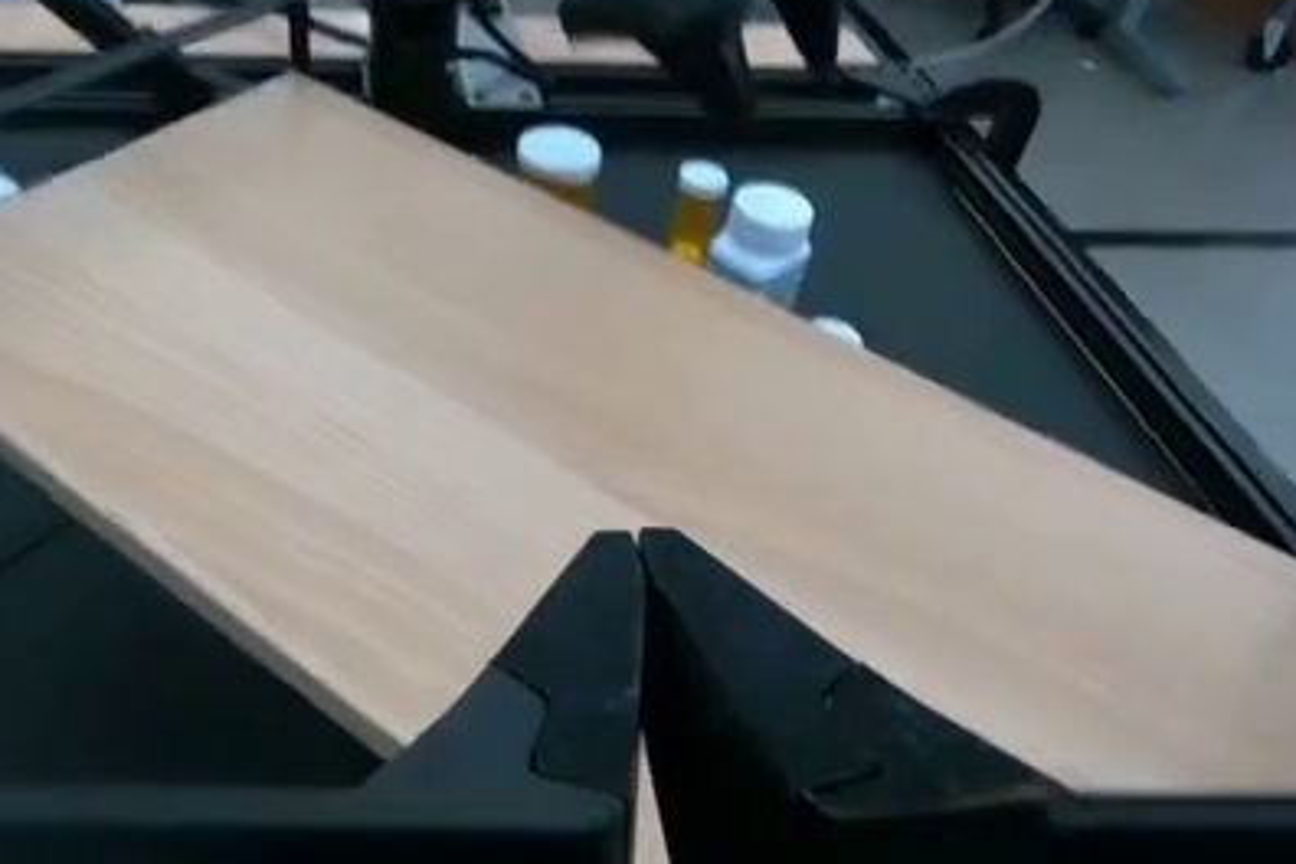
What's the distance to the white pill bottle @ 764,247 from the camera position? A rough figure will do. Around 20 in
